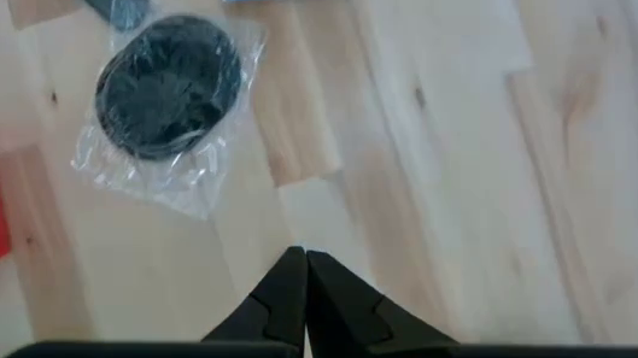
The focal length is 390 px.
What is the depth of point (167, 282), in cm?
24.9
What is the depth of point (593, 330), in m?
0.240
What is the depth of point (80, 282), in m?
0.251
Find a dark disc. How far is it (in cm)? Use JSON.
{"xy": [169, 80], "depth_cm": 24.6}
